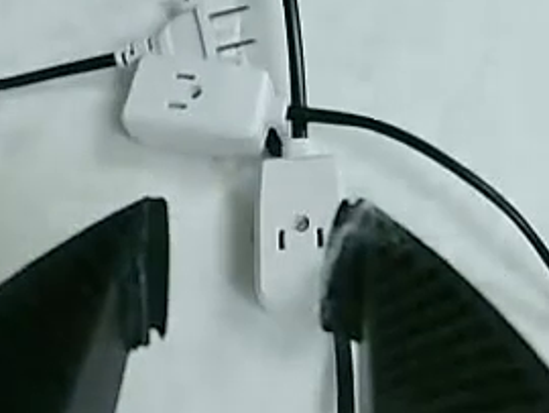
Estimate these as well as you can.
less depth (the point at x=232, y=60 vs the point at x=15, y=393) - the point at x=15, y=393
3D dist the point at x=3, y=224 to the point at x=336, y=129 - 0.118 meters
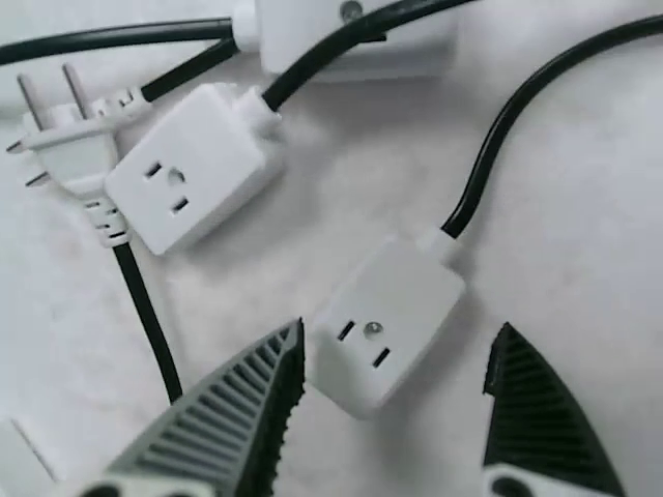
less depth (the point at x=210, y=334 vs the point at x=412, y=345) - the point at x=412, y=345
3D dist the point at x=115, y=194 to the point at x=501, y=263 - 0.108 meters
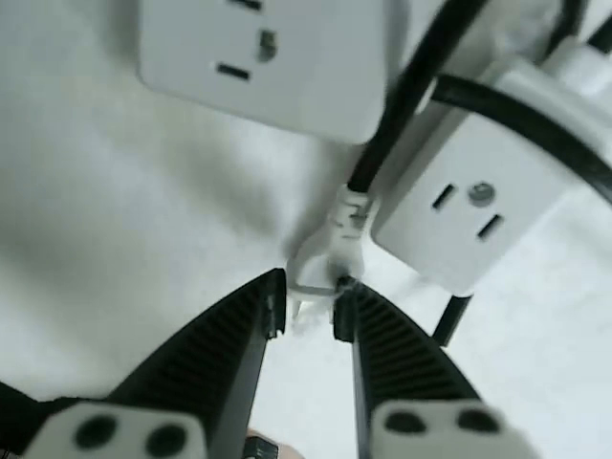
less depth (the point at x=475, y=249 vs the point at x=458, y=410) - the point at x=458, y=410
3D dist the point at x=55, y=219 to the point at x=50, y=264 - 0.019 meters
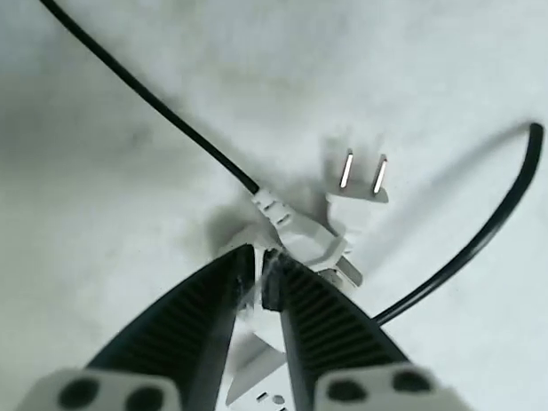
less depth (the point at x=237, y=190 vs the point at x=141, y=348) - the point at x=141, y=348
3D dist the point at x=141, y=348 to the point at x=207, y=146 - 0.087 meters
